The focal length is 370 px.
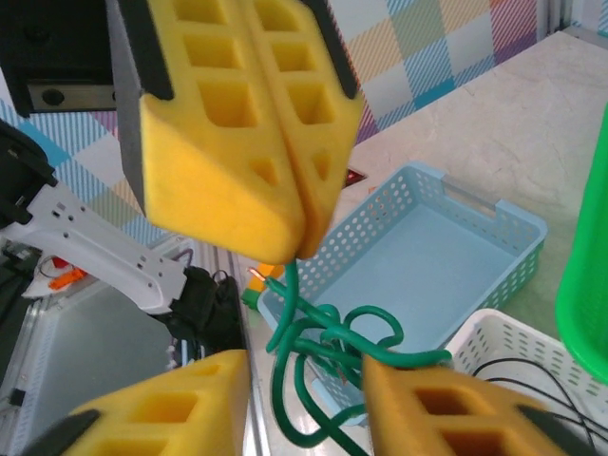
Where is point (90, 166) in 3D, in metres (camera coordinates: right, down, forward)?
(-0.392, -0.117, 0.695)

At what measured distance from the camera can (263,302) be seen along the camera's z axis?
49.1 cm

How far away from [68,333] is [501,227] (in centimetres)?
83.5

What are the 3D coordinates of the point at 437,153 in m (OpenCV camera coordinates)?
(0.231, -0.127, 0.622)

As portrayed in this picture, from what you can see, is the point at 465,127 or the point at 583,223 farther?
the point at 465,127

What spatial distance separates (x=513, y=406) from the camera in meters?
0.063

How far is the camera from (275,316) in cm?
47.7

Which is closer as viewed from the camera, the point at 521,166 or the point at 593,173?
the point at 593,173

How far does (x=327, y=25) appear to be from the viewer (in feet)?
0.306

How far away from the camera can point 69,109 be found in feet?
0.396

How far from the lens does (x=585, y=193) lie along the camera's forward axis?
370mm

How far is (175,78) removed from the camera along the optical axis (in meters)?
0.069

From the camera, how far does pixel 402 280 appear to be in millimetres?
510

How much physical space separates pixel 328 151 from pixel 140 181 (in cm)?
4.5

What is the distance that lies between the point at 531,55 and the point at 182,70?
30.92 inches

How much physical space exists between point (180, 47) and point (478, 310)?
1.243 feet

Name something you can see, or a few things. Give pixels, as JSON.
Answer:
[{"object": "dark green cable", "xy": [323, 351]}]
